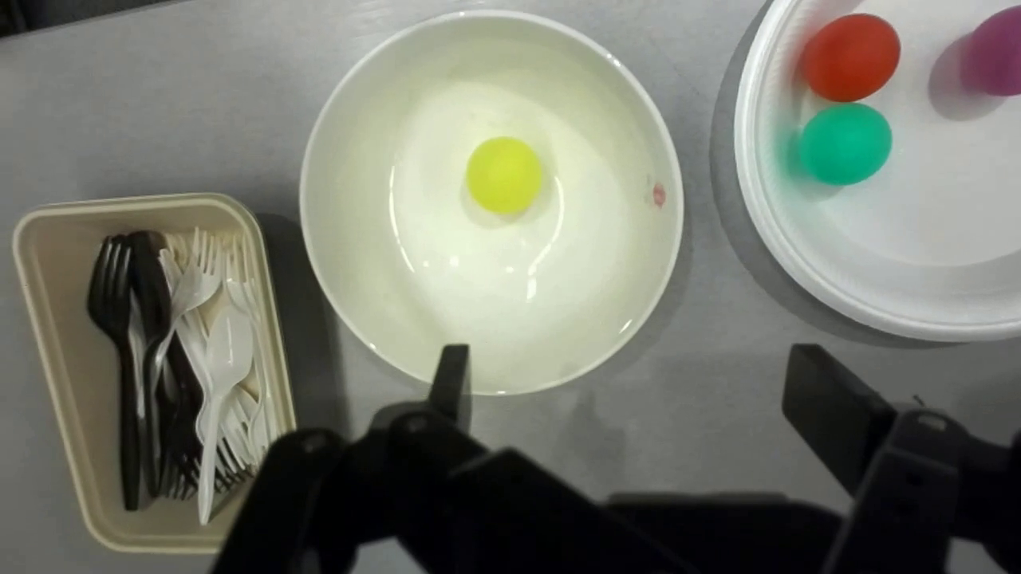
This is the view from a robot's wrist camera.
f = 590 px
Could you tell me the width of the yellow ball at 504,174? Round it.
about 4 cm
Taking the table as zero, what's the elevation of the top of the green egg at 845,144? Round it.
about 4 cm
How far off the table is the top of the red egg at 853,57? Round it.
about 4 cm
